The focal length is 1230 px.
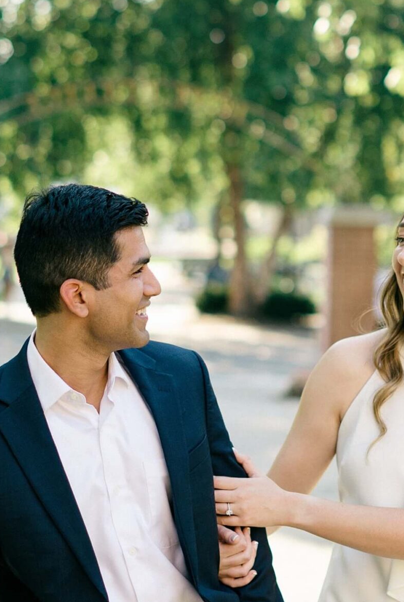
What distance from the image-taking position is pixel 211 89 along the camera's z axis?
2875cm

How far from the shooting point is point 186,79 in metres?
28.4

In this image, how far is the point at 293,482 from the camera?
125 inches

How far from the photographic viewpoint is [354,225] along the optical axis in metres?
17.8

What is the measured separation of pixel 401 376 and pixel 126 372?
72cm

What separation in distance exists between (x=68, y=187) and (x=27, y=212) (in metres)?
0.11

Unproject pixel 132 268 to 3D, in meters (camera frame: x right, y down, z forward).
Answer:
(-0.15, -0.07, 2.67)

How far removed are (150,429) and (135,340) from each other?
227 millimetres

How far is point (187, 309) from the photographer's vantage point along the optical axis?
127ft

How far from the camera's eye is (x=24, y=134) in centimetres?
2875

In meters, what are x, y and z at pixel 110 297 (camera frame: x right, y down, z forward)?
(-0.20, -0.01, 2.64)

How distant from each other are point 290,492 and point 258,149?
27.2 m

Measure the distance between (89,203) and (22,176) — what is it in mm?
27193

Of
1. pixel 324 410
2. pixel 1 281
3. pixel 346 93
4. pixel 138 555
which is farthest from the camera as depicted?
pixel 1 281

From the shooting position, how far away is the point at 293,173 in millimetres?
30514

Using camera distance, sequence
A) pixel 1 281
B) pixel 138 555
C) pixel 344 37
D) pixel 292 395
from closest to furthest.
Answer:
1. pixel 138 555
2. pixel 344 37
3. pixel 292 395
4. pixel 1 281

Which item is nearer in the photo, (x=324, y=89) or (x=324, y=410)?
(x=324, y=410)

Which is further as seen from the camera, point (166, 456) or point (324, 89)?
point (324, 89)

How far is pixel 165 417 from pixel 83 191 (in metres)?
0.53

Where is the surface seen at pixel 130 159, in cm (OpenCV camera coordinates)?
(-205, -408, 3549)

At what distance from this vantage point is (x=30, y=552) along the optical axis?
2.56m

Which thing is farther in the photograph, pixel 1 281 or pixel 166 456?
pixel 1 281

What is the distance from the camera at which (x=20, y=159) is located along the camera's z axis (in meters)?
29.2
